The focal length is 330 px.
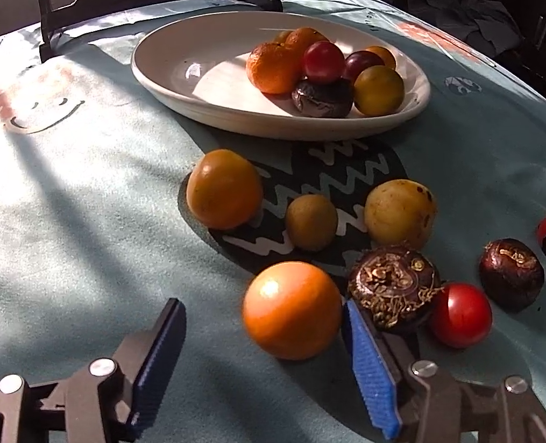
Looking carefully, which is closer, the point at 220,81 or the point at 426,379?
the point at 426,379

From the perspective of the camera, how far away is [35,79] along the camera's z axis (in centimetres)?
26.9

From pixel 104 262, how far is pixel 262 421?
4.15 inches

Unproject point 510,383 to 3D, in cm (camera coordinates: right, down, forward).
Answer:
(6.2, 4.2, 6.1)

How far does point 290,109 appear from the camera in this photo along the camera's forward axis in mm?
235

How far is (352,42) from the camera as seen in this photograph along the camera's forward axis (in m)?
0.330

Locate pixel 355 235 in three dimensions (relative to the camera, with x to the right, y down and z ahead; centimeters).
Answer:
(4.4, 0.7, 17.5)

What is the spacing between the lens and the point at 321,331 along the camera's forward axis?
11.0cm

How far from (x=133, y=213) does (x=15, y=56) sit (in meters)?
0.425

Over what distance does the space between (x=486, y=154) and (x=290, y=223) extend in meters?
0.198

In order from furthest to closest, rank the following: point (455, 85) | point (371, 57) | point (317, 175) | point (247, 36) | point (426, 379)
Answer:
1. point (247, 36)
2. point (455, 85)
3. point (371, 57)
4. point (317, 175)
5. point (426, 379)

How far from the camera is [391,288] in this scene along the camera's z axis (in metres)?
0.128

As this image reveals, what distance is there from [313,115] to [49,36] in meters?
0.389

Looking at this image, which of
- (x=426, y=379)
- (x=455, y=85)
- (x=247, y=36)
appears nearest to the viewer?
(x=426, y=379)

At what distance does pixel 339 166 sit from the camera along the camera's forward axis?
20.7 cm

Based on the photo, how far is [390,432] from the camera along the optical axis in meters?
0.062

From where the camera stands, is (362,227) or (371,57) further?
(371,57)

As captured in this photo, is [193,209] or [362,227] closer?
[193,209]

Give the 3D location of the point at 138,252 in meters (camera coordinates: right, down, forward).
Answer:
(-0.067, 0.016, 0.156)

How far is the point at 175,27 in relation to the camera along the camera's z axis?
28.6cm

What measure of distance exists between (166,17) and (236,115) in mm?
363

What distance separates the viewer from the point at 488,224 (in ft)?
0.614

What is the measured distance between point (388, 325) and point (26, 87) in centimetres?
38.1
